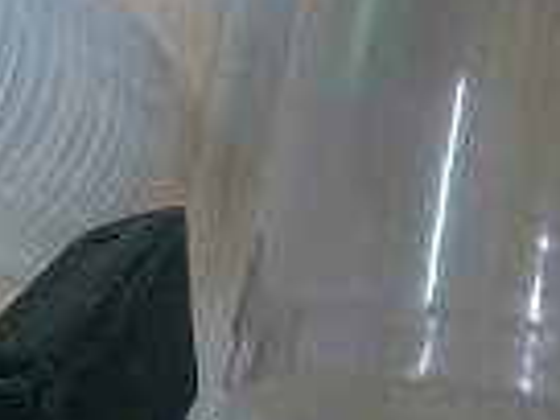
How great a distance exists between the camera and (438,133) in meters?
0.090

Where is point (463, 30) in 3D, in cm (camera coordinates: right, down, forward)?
(1.9, -1.8, 8.9)

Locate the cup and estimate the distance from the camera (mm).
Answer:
[537, 121], 86 mm

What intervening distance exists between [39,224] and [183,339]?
3.08 inches

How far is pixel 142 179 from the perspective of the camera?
0.639 feet

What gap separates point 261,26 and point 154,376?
0.407 feet

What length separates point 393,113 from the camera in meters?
0.093

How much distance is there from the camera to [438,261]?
8.7cm

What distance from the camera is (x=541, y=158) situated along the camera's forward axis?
0.086m

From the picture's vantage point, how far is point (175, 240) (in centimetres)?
10.2

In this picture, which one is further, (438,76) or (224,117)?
(224,117)

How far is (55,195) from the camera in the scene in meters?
0.173

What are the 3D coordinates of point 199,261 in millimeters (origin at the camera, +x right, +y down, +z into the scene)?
(-17, 11, 197)

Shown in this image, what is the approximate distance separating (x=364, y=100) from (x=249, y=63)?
0.362 feet

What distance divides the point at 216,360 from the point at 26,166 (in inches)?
2.29

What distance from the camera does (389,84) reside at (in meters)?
0.093
